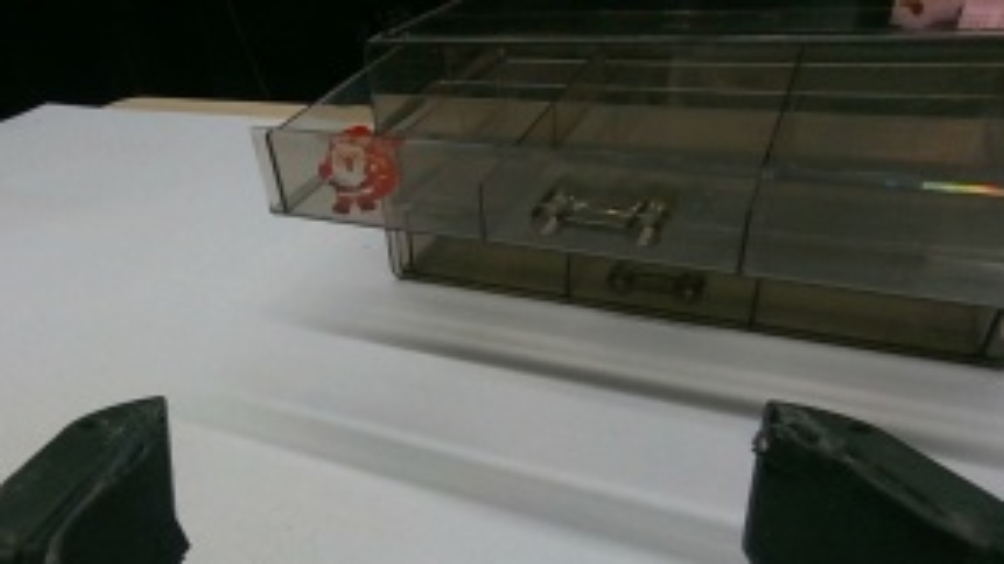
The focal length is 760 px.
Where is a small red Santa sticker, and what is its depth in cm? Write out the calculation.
Location: (355, 169)
Endpoints: (352, 127), (364, 207)
Span in the image = √((364 − 352)² + (207 − 127)²) = 81 px
Real span ≈ 2.5 cm
Distance = focal length × real span / span in the image = 760 × 2.5 / 81 = 23.5 cm
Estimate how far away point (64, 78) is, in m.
1.40
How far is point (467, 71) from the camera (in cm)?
31.4
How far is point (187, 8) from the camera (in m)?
1.69
